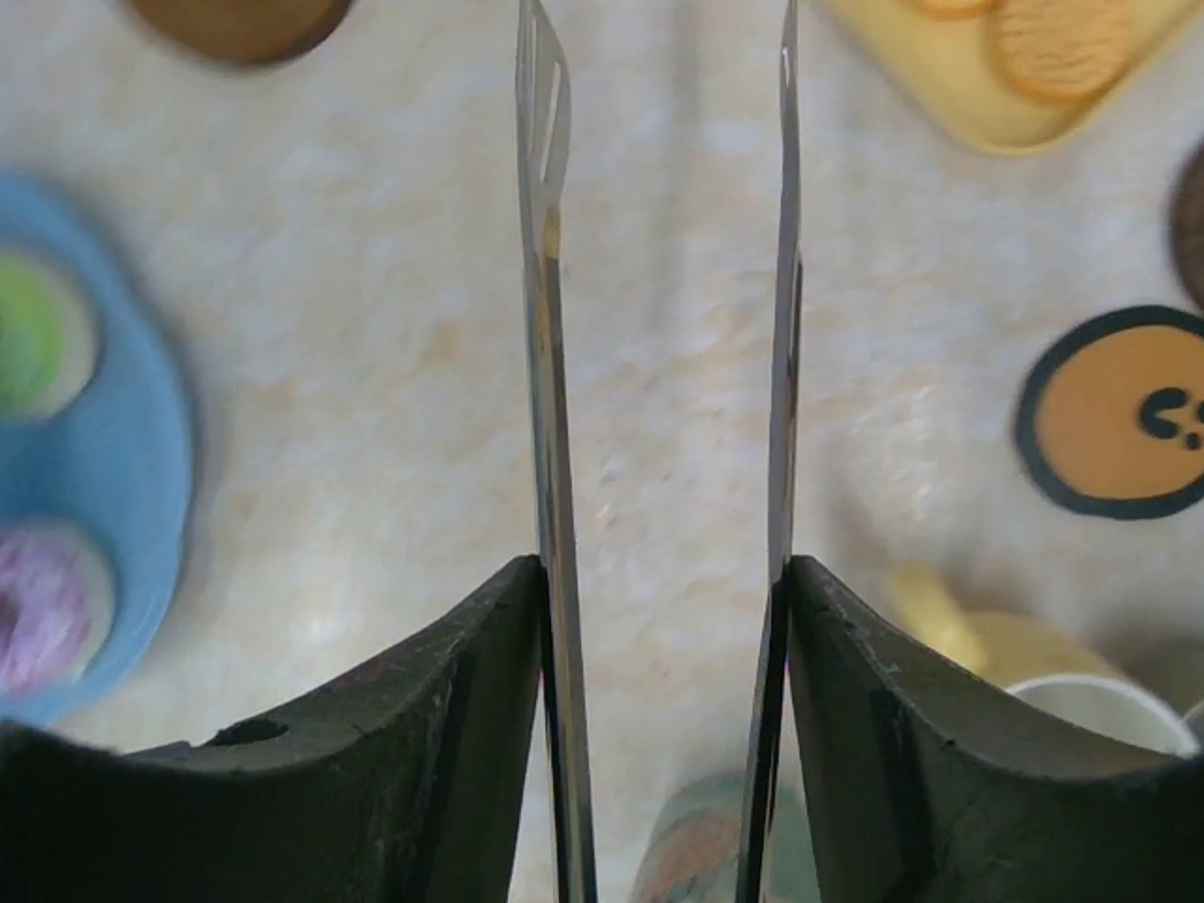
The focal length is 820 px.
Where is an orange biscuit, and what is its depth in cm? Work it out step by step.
Position in the image: (1060, 38)
Edge pixels: (996, 50), (1131, 50)
Size in the image = 1131 − 996 = 135 px
True size ≈ 4.8 cm
Distance = focal length × true size ÷ size in the image = 820 × 4.8 ÷ 135 = 29.2 cm
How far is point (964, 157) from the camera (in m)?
0.31
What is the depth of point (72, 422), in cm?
34.3
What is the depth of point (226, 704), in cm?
35.6
